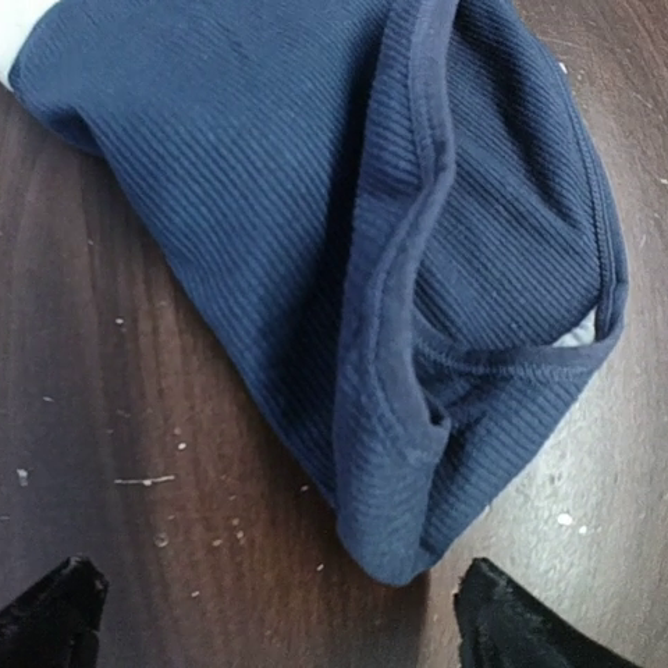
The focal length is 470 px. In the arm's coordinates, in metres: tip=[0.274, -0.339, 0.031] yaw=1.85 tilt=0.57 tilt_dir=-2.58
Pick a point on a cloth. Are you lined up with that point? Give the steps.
Cloth: at (330, 163)
Spot straight below the gripper: (293, 558)
Error right in the picture ≈ 0.012 m
Error up in the picture ≈ 0.096 m
Picture right, in the arm's axes = (cos(yaw), sin(yaw)) = (cos(1.85), sin(1.85)) = (-0.276, 0.961)
Picture up, in the arm's axes = (-sin(yaw), cos(yaw)) = (-0.961, -0.276)
Move = error right * picture right + error up * picture up = 0.012 * (-0.276, 0.961) + 0.096 * (-0.961, -0.276) = (-0.096, -0.015) m
Goal = tip + move = (0.274, -0.339) + (-0.096, -0.015) = (0.178, -0.354) m
Length of the move = sqrt((-0.096)^2 + (-0.015)^2) = 0.097 m
Lined up (within 0.02 m)? 0.097 >= 0.02, so no
